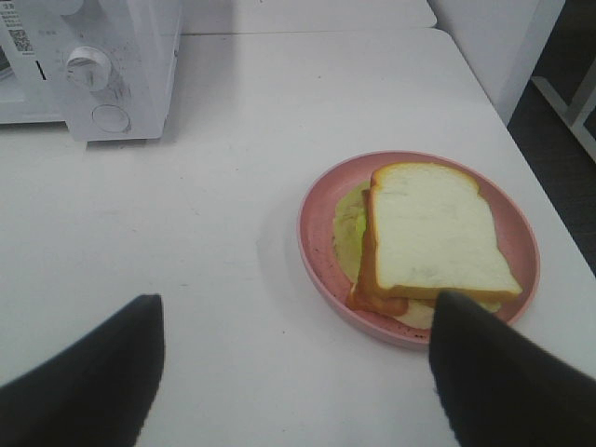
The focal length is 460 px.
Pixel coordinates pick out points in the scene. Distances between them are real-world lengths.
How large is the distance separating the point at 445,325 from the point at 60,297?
1.227ft

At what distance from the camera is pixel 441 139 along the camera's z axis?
0.544 metres

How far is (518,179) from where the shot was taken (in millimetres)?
502

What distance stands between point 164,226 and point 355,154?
0.222 m

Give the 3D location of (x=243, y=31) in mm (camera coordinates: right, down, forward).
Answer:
(-81, -261, 698)

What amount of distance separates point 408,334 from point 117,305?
0.789 feet

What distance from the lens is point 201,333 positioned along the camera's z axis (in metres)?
0.377

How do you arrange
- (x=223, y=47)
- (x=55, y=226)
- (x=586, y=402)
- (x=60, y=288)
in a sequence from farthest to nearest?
(x=223, y=47)
(x=55, y=226)
(x=60, y=288)
(x=586, y=402)

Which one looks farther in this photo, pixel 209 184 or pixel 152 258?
pixel 209 184

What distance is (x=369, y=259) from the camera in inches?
14.71

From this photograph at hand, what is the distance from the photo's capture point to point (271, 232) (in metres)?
0.447

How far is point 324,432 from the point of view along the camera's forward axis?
330 millimetres

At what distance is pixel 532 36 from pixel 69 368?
573mm

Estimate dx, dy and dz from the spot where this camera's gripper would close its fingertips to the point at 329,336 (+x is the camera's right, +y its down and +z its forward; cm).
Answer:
(2.5, 7.5, 25.7)

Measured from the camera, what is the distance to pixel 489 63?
0.599 metres

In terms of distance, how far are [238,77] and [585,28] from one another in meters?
2.205

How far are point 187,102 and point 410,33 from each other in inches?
14.03

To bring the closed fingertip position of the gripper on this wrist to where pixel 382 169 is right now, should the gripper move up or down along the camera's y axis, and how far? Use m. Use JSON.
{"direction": "up", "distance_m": 0.065}

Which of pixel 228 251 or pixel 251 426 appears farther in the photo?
pixel 228 251

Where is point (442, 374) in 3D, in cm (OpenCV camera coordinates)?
(3.5, 4.1, 11.4)

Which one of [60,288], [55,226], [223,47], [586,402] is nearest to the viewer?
[586,402]

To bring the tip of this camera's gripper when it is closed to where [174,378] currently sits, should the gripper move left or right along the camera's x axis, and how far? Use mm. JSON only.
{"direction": "left", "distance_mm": 93}

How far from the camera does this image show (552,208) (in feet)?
1.562

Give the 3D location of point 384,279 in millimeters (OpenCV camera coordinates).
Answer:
(66, 57, 355)

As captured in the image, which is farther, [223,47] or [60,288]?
[223,47]

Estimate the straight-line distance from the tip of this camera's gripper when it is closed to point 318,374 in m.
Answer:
0.256

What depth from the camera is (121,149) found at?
52.1 centimetres
